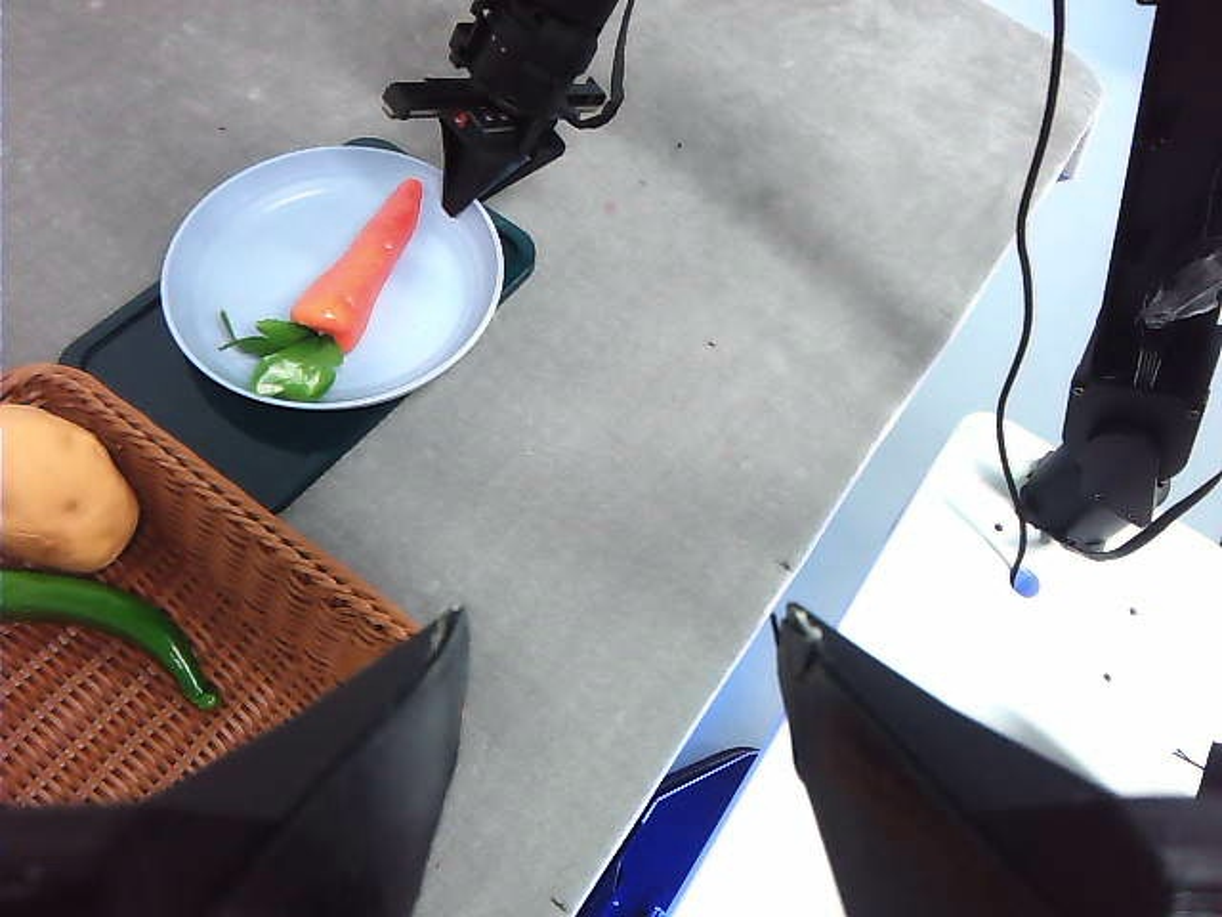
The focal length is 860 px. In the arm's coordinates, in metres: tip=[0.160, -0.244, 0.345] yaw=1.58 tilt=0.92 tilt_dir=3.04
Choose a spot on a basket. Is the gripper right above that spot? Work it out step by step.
Basket: at (251, 575)
Going straight down, the gripper lands at: (536, 881)
Gap right in the picture ≈ -0.147 m
Gap up in the picture ≈ 0.128 m
Picture right, in the arm's axes = (cos(yaw), sin(yaw)) = (cos(1.58), sin(1.58)) = (-0.009, 1.000)
Picture up, in the arm's axes = (-sin(yaw), cos(yaw)) = (-1.000, -0.009)
Move = gap right × picture right + gap up × picture up = -0.147 × (-0.009, 1.000) + 0.128 × (-1.000, -0.009) = (-0.127, -0.148) m
Goal = tip + move = (0.160, -0.244) + (-0.127, -0.148) = (0.033, -0.392) m
Distance to move = √((-0.127)² + (-0.148)²) = 0.195 m
Lined up (within 0.02 m)? 0.195 ≥ 0.02, so no
